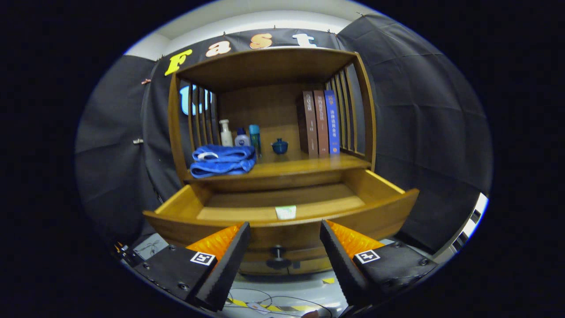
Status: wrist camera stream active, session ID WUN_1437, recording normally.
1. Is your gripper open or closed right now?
It is open
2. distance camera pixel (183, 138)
34.6 in
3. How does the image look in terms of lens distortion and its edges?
It is a wide fisheye view with curved distortion and black areas around the edges.
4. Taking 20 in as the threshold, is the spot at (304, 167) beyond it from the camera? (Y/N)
N
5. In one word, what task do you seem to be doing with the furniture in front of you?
Organizing
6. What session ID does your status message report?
The session ID reported is WUN_1437.
